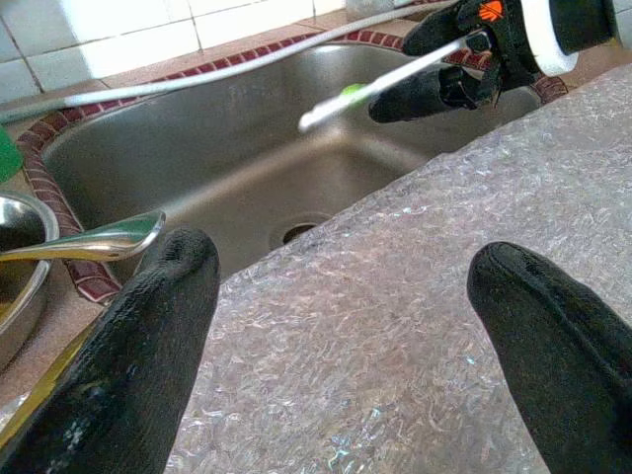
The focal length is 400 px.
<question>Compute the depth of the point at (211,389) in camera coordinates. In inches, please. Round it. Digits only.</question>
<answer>5</answer>
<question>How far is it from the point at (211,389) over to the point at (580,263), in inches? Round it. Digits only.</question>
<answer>6</answer>
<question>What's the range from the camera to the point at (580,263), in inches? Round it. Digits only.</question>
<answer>6</answer>
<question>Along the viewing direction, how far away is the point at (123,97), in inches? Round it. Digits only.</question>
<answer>16</answer>
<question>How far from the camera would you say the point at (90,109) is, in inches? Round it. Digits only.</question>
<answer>16</answer>
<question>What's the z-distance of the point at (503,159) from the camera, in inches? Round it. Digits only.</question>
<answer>8</answer>
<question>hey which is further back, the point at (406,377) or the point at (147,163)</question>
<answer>point at (147,163)</answer>
